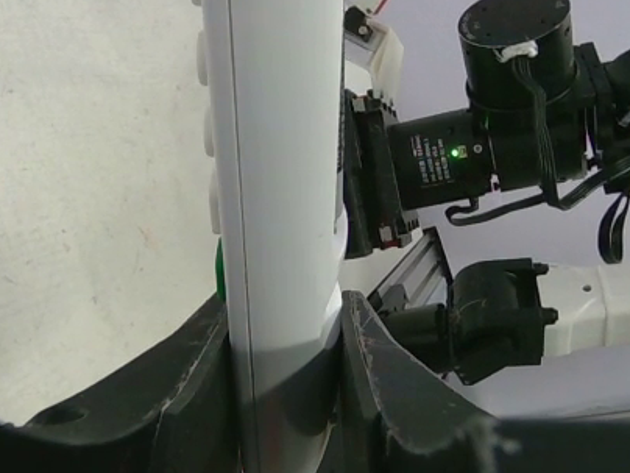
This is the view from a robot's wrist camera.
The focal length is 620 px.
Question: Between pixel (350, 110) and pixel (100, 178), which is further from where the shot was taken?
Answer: Pixel (350, 110) sits farther back.

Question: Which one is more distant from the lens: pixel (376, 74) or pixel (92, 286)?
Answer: pixel (376, 74)

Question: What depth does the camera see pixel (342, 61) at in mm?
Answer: 87 mm, roughly.

